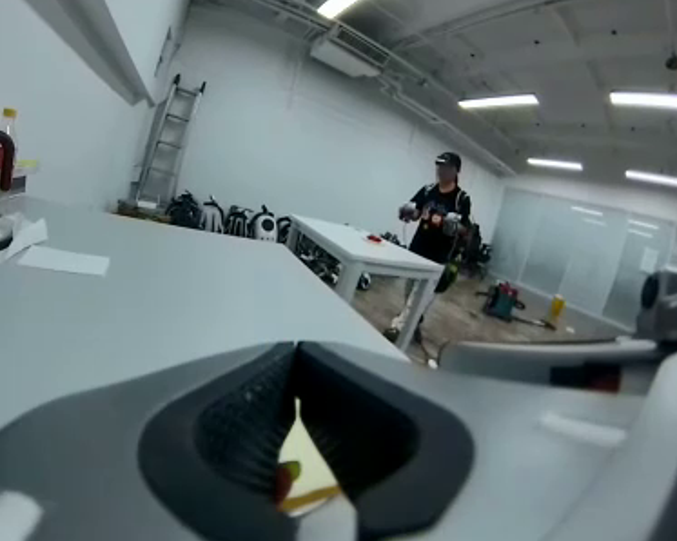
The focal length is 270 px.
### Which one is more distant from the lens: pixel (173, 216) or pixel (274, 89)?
pixel (274, 89)

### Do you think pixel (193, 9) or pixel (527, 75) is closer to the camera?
pixel (193, 9)

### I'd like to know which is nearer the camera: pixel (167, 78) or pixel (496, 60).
pixel (167, 78)

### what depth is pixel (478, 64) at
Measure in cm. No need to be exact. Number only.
329

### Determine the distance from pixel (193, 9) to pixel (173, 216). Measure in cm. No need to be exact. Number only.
264

